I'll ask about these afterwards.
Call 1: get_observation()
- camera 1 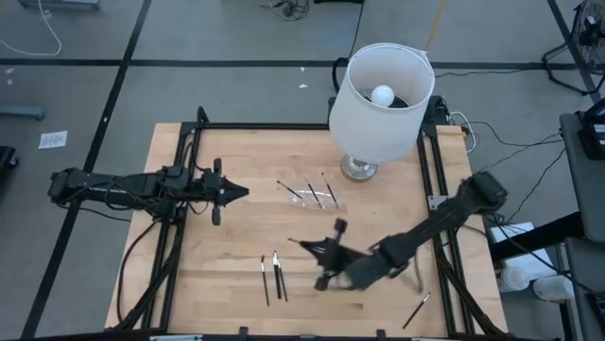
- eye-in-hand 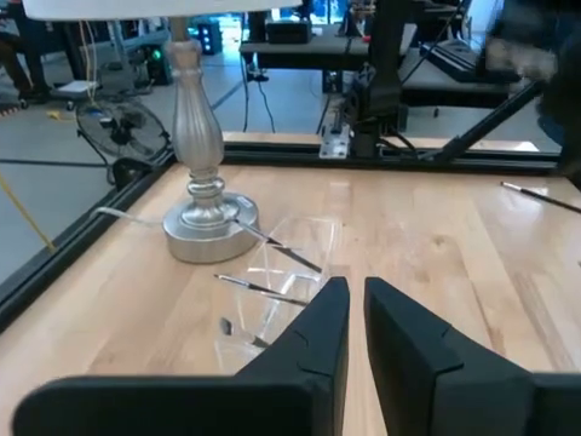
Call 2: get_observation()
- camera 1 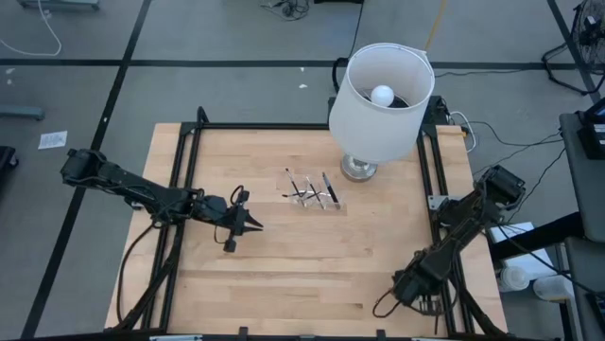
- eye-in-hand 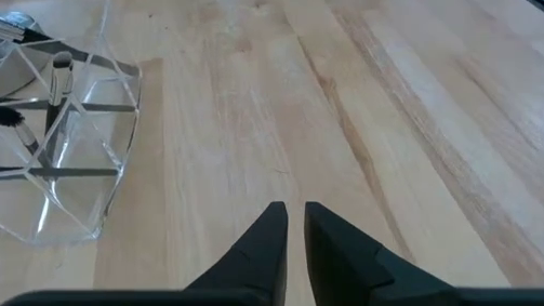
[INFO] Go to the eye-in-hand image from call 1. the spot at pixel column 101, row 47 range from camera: 432 centimeters
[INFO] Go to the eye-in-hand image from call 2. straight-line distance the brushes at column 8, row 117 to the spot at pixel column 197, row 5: 33 centimeters
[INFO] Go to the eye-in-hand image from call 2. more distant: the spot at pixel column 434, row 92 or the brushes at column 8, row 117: the spot at pixel column 434, row 92
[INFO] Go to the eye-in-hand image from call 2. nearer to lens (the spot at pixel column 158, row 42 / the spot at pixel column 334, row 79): the spot at pixel column 334, row 79
